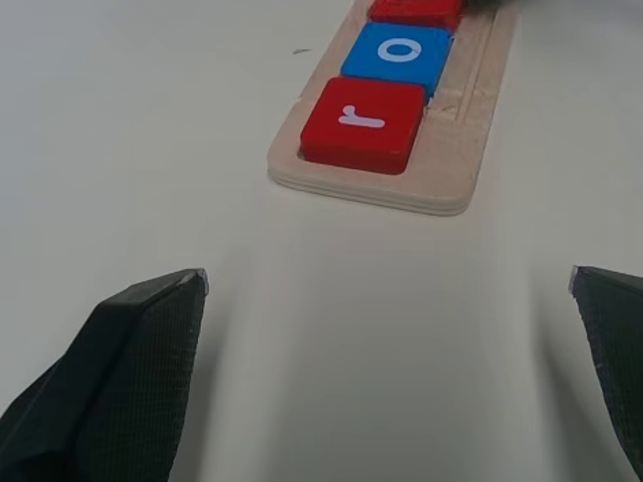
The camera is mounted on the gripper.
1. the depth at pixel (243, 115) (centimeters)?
Pixel (243, 115) sits about 17.6 centimeters away.
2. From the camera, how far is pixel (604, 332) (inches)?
About 3.5 inches from the camera.
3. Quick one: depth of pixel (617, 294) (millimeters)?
Depth: 86 millimeters.
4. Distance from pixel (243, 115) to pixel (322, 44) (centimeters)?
Somewhere around 4.6 centimeters.
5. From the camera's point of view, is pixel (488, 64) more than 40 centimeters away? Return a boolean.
false
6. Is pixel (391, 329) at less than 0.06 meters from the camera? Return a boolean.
false
